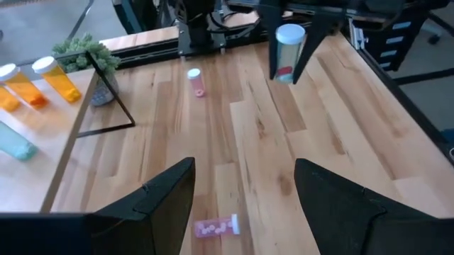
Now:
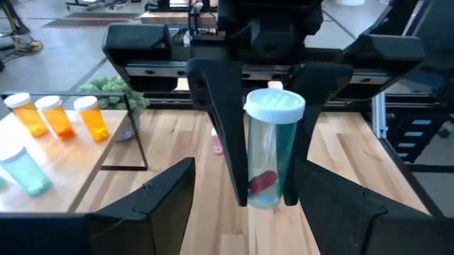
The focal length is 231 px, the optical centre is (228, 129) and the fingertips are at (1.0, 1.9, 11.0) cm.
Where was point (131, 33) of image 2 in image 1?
out of view
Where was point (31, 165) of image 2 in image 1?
[13, 134]
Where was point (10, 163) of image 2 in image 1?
out of view
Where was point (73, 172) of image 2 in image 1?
[54, 134]
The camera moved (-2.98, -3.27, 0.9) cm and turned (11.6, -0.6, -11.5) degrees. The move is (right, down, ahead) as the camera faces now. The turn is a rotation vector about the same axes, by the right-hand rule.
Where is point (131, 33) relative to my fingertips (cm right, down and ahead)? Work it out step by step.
In image 1: out of view, so can't triangulate
Depth by eye ~ 11.9 cm
Right of the camera = (x - centre x) * depth / focal length = (131 - 228) * 11.9 / 231 = -5.0 cm
Down from the camera = (y - centre y) * depth / focal length = (33 - 129) * 11.9 / 231 = -4.9 cm
Offset = (right, down, depth) - fingertips = (-5.0, -4.9, 11.9) - (1.0, 1.9, 11.0) = (-6.0, -6.8, 0.9) cm
Would the fingertips close on that exact spot? no
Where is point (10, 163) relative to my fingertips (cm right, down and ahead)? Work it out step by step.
In image 1: out of view, so can't triangulate
Depth by eye ~ 22.6 cm
Right of the camera ~ -21.6 cm
Down from the camera ~ 3.4 cm
Offset = (right, down, depth) - fingertips = (-21.6, 3.4, 22.6) - (1.0, 1.9, 11.0) = (-22.6, 1.5, 11.6) cm
Would the fingertips close on that exact spot? no
